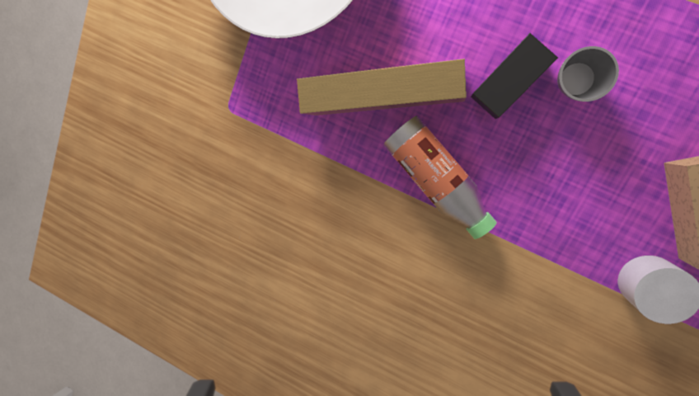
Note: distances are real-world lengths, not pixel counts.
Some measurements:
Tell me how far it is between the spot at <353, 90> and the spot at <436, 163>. 11.6cm
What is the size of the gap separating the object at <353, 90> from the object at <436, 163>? 1.2cm
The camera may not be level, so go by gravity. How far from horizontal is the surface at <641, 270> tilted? 90 deg
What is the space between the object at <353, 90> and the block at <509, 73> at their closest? 0.7cm
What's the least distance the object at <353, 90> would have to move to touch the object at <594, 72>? 8.6cm
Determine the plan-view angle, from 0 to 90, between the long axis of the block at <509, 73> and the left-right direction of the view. 48 deg
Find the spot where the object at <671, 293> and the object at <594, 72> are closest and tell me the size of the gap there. 17.5cm
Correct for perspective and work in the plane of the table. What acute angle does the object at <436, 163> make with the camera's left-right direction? 48 deg
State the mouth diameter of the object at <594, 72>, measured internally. 4.5cm
